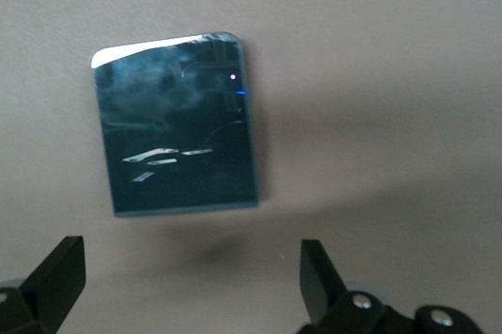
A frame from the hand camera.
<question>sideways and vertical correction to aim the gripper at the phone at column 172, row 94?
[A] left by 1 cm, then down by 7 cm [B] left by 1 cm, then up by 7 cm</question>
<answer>[B]</answer>
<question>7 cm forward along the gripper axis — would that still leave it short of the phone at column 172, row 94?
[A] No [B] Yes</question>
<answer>[A]</answer>
